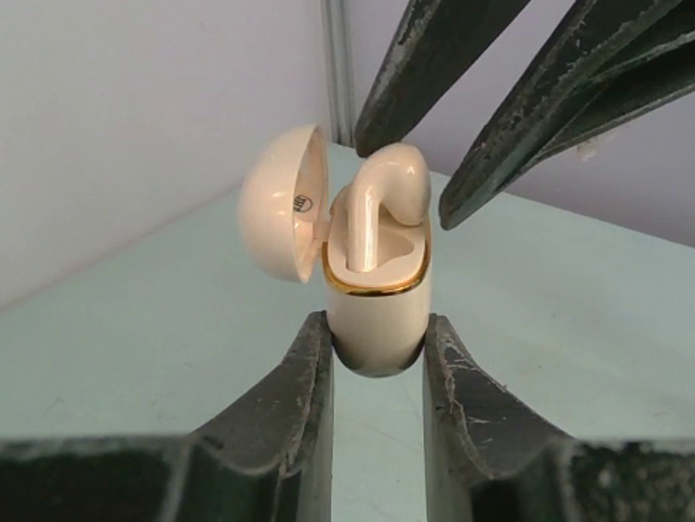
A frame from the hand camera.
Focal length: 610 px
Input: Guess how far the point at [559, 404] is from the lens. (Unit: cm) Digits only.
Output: 52.3
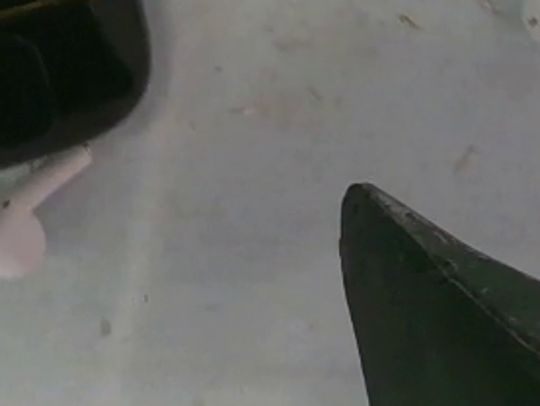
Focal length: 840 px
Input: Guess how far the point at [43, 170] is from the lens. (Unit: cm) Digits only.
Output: 16.0
